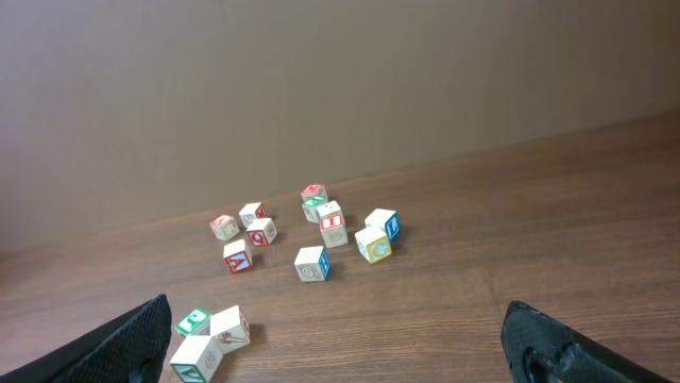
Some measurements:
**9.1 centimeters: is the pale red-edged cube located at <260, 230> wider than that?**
no

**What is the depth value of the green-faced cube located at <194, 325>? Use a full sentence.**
Relative to the camera, the green-faced cube located at <194, 325> sits at a depth of 34.8 centimeters.

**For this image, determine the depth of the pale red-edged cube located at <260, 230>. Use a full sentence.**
The pale red-edged cube located at <260, 230> is at a depth of 50.0 centimeters.

